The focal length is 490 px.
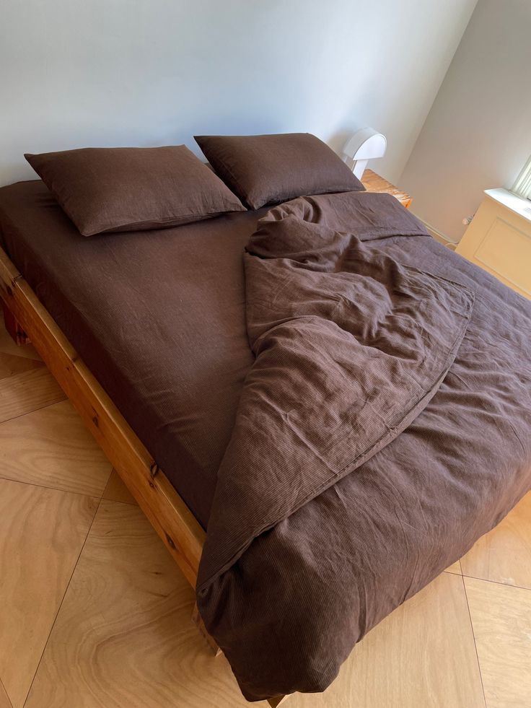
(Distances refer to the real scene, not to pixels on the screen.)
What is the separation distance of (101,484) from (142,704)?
1.96 ft

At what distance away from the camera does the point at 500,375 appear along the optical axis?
56.8 inches

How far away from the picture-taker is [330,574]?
91 centimetres

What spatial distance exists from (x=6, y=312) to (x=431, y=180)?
2741 millimetres

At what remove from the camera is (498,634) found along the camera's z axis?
1466mm

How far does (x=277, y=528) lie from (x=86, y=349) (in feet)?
2.38

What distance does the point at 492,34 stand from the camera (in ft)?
8.94

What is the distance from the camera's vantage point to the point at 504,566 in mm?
1635

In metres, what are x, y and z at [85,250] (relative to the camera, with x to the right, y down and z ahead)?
(-0.54, -0.31, 1.46)

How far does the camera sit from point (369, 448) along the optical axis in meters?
1.08

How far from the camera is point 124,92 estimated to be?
5.99 feet

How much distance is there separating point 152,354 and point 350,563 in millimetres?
670

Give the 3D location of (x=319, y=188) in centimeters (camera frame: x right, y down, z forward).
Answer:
(23, -71, 208)

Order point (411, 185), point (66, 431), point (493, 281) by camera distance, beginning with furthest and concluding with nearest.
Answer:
point (411, 185)
point (493, 281)
point (66, 431)

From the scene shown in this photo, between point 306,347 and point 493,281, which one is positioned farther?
point 493,281

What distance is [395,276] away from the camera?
5.31 feet

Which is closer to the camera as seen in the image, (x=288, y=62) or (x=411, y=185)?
(x=288, y=62)

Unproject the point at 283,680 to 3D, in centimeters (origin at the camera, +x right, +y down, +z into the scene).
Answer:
(3, 60, 89)

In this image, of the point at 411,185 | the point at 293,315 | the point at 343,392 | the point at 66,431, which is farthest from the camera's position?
the point at 411,185

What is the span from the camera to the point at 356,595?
0.91 m

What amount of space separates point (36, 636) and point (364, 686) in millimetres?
845

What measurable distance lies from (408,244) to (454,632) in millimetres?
1377

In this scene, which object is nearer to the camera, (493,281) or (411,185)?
(493,281)
